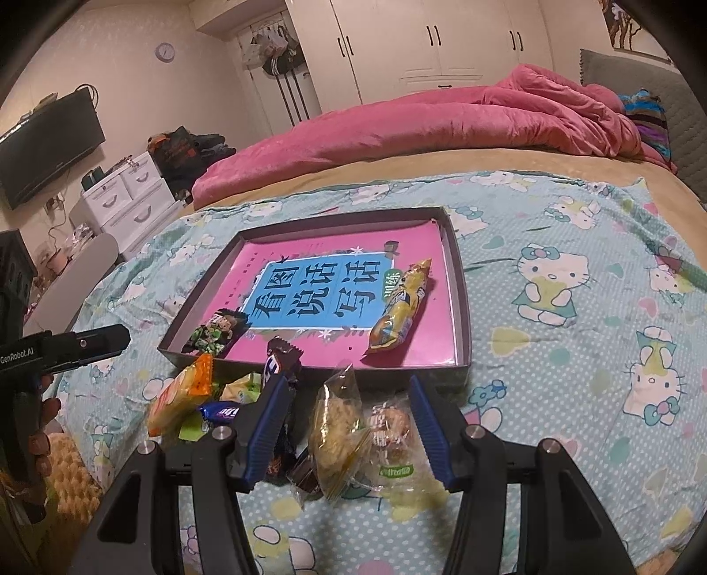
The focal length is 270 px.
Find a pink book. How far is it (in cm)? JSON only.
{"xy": [340, 301], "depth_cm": 27.1}
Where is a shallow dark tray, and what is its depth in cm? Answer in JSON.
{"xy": [462, 305], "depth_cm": 20.9}
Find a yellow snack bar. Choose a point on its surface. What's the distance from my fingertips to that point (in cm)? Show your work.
Where the fingertips would meet: at (352, 384), depth ≈ 12.9 cm
Yellow snack bar: at (400, 310), depth ≈ 21.1 cm
Ahead = object depth − fingertip depth = 21.1 − 12.9 = 8.2 cm
Right of the fingertips ≈ 3.8 cm
Down from the fingertips ≈ -3.6 cm
Straight-line distance = √(ahead² + right² + down²) = √(8.2² + 3.8² + (-3.6)²) = 9.7 cm
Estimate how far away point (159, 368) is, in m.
0.263
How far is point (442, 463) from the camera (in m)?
0.069
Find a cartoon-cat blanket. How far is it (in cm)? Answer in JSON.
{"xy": [575, 310], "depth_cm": 19.0}
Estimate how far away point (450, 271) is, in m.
0.260
